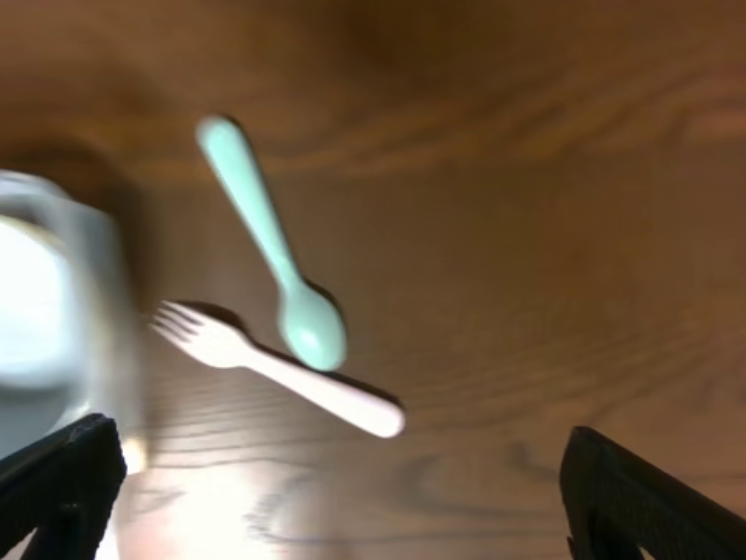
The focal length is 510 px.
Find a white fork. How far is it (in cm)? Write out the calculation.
Location: (209, 339)
Edges: (156, 317), (403, 427)
Apparent size = √((403 − 156)² + (427 − 317)²) = 270 px
Real size ≈ 16.4 cm
Distance from the camera = focal length × real size / apparent size = 510 × 16.4 / 270 = 31.0 cm
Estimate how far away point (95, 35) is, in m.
0.28
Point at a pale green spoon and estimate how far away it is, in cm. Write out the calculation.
Location: (310, 321)
Edges: (202, 120), (334, 369)
Apparent size = √((334 − 202)² + (369 − 120)²) = 282 px
Real size ≈ 16.5 cm
Distance from the camera = focal length × real size / apparent size = 510 × 16.5 / 282 = 29.8 cm
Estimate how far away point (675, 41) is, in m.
0.31
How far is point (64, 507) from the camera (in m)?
0.08
